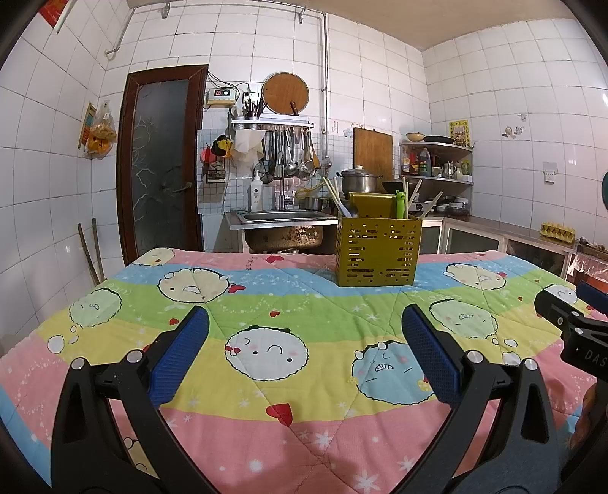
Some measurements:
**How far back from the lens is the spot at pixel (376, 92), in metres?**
1.796 metres

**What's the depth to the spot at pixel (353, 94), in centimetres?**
172.1 centimetres

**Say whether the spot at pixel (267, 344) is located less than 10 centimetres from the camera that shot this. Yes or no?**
no

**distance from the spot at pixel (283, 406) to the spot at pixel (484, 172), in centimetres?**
235.6 centimetres

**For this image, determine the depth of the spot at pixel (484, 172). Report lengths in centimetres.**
162.4 centimetres

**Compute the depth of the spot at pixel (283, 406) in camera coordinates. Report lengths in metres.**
0.168 metres

